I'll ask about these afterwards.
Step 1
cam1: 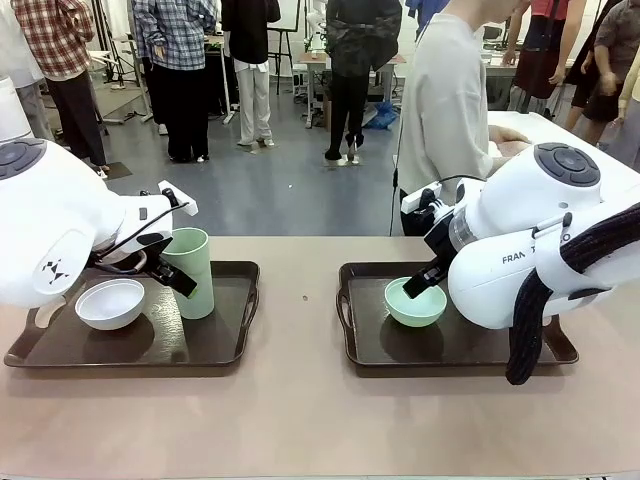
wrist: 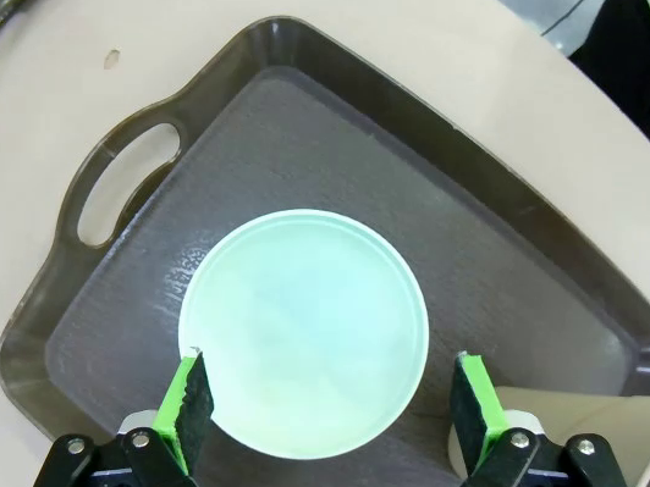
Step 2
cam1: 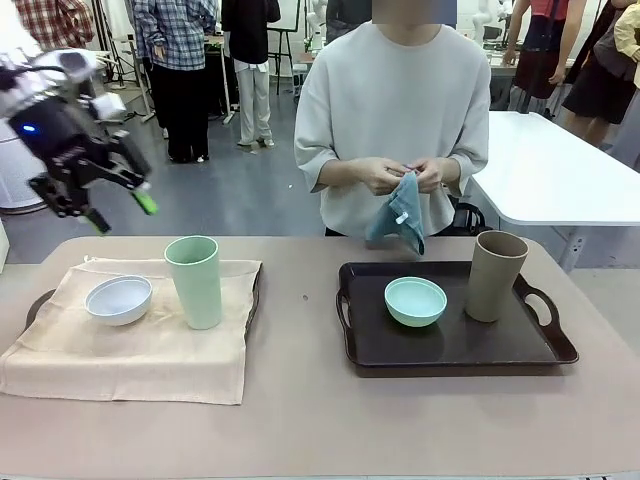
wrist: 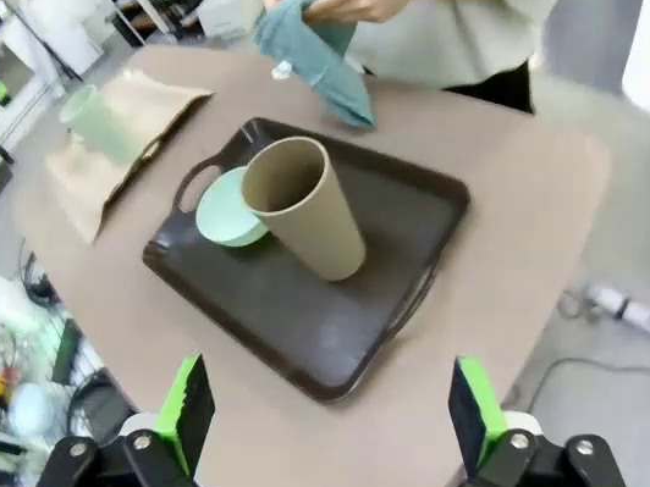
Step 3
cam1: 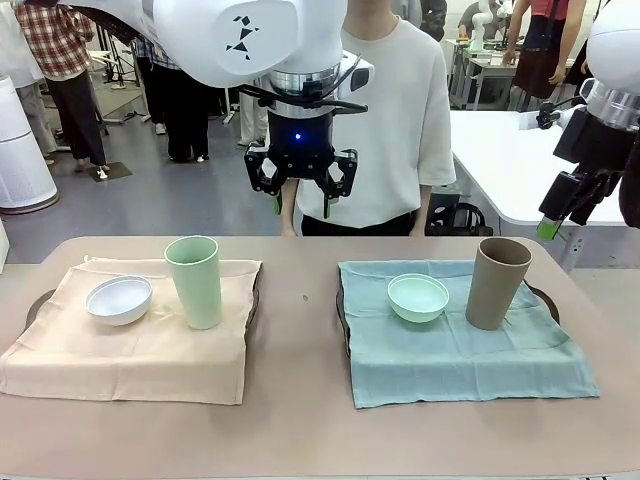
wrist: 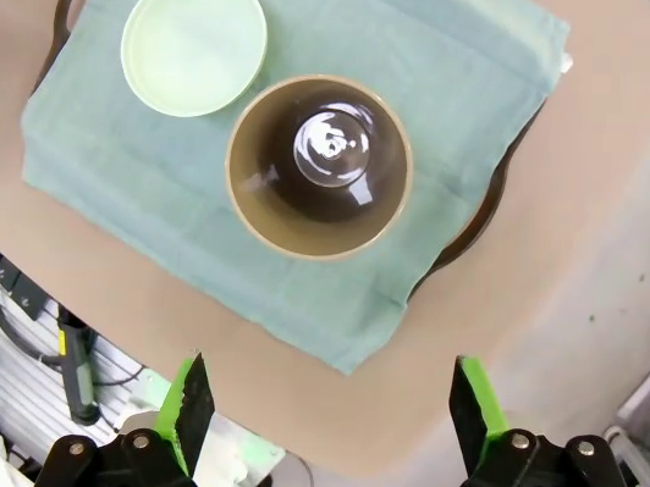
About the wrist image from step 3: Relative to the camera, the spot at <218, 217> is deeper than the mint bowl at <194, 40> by 0.073 m.
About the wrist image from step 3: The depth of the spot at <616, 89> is 0.323 m.
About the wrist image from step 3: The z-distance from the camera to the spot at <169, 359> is 0.422 m.
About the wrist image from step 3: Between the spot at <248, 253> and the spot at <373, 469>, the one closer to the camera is the spot at <248, 253>.
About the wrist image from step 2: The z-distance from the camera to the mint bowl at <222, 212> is 0.558 m.
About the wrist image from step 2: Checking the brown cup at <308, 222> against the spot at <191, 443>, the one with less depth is the spot at <191, 443>.
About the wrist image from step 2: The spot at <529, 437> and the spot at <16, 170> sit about 4.211 m from each other.
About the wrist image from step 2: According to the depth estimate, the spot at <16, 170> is 3.200 m from the camera.
